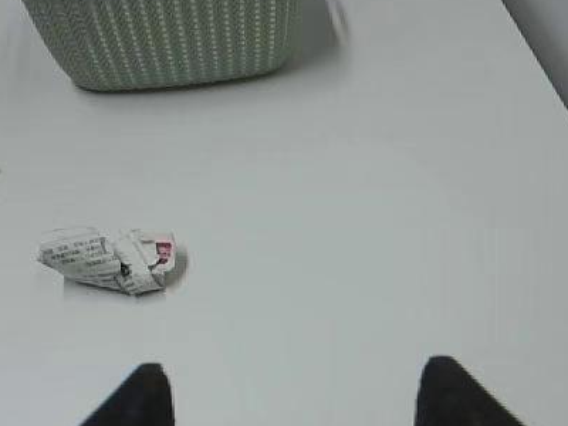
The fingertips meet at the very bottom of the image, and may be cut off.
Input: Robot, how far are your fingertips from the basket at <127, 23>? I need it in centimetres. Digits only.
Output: 43.0
